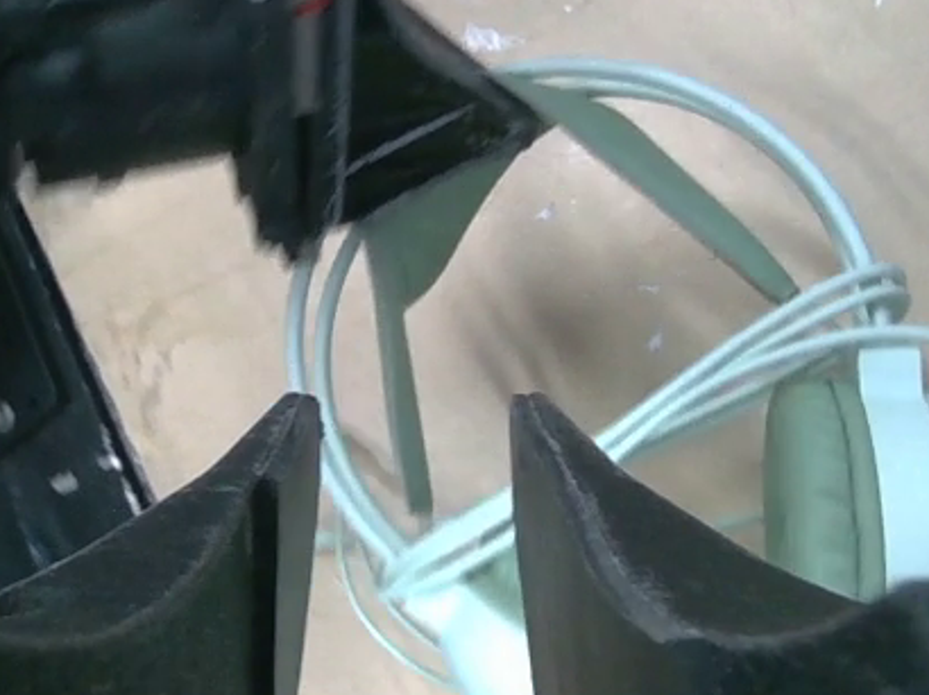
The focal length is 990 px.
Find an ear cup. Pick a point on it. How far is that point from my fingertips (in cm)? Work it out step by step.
Where the fingertips would meet: at (413, 411), depth ~ 15.0 cm
Ear cup: at (823, 474), depth ~ 23.7 cm
Forward = object depth - fingertip depth = 23.7 - 15.0 = 8.7 cm
Right of the fingertips ~ 9.8 cm
Down from the fingertips ~ 2.4 cm
Straight-line distance = sqrt(forward**2 + right**2 + down**2) = sqrt(8.7**2 + 9.8**2 + 2.4**2) = 13.3 cm
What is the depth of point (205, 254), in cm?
47.7
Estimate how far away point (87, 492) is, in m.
0.477
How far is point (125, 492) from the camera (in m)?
0.468
